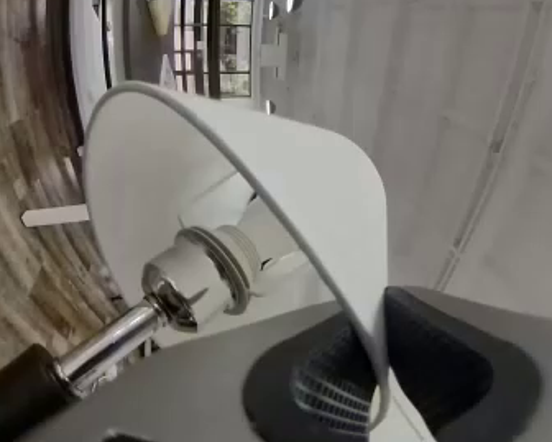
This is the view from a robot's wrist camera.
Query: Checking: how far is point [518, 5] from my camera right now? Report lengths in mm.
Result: Approximately 894 millimetres.
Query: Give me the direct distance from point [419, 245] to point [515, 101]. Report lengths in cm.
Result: The distance is about 237.6 centimetres.
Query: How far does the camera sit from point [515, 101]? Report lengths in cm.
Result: It's roughly 130.1 centimetres from the lens.
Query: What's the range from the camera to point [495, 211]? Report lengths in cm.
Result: Around 187.0 centimetres.
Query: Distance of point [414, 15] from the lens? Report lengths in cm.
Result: That's 200.1 centimetres.
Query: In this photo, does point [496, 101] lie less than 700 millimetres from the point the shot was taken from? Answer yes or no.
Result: no
